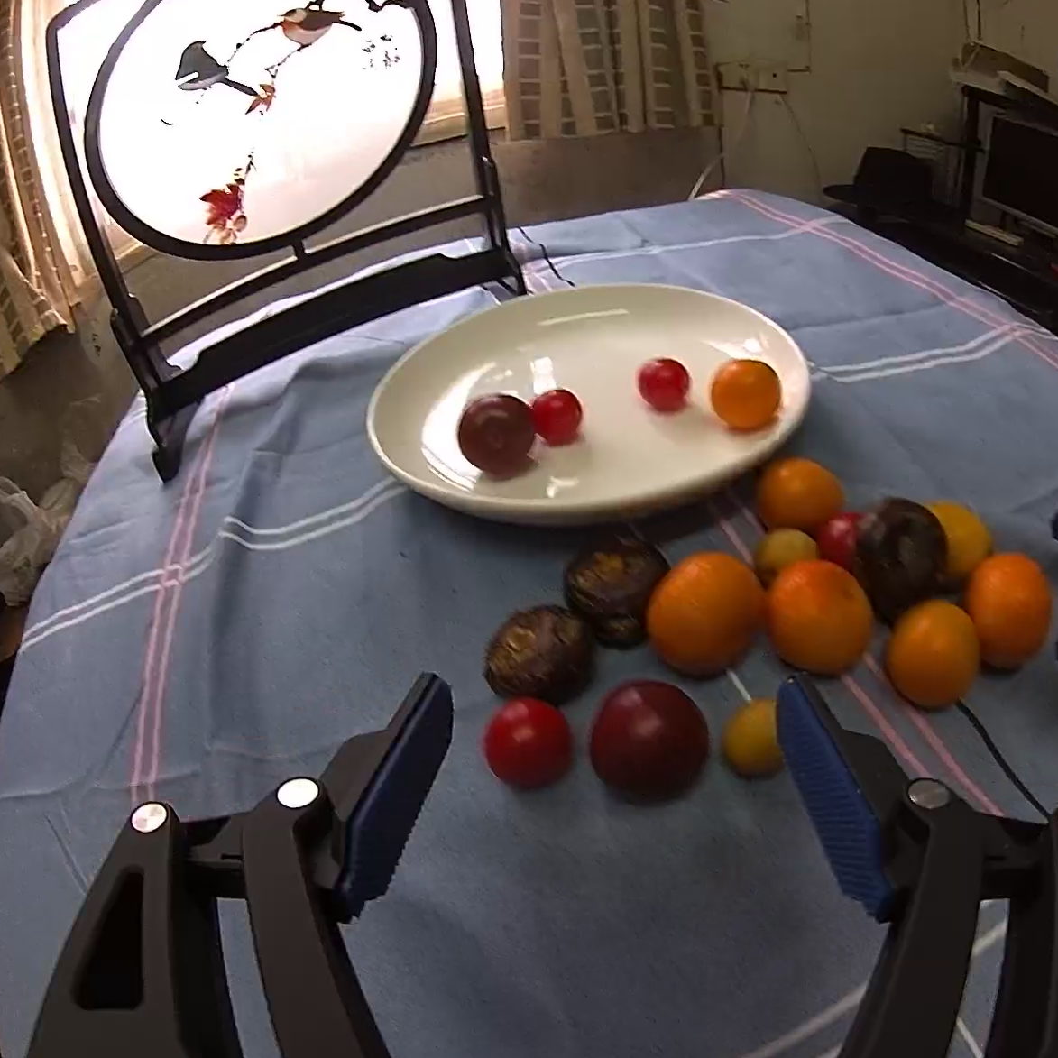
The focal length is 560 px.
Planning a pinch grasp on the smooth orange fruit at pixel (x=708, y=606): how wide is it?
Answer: 4.4cm.
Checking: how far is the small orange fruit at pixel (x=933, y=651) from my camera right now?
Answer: 16.8cm.
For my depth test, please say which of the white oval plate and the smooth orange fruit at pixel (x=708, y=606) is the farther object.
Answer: The white oval plate.
